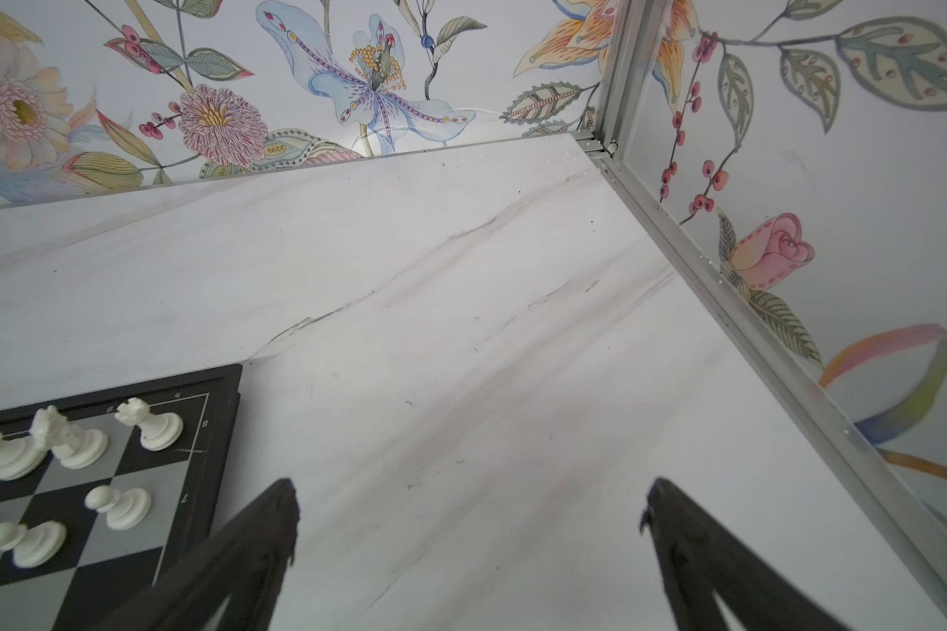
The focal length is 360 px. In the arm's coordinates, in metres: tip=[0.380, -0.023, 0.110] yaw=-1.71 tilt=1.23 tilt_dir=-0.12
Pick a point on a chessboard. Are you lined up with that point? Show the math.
Chessboard: at (106, 563)
Where the gripper would land if it went straight down: (473, 568)
Error right in the picture ≈ -0.159 m
Error up in the picture ≈ 0.000 m
Picture right, in the arm's axes = (cos(yaw), sin(yaw)) = (cos(-1.71), sin(-1.71)) = (-0.139, -0.990)
Picture up, in the arm's axes = (-sin(yaw), cos(yaw)) = (0.990, -0.139)
Move = error right * picture right + error up * picture up = -0.159 * (-0.139, -0.990) + 0.000 * (0.990, -0.139) = (0.022, 0.157) m
Goal = tip + move = (0.380, -0.023) + (0.022, 0.157) = (0.402, 0.134) m
Distance to move = sqrt(0.022^2 + 0.157^2) = 0.159 m
Lined up (within 0.02 m)? 0.159 >= 0.02, so no
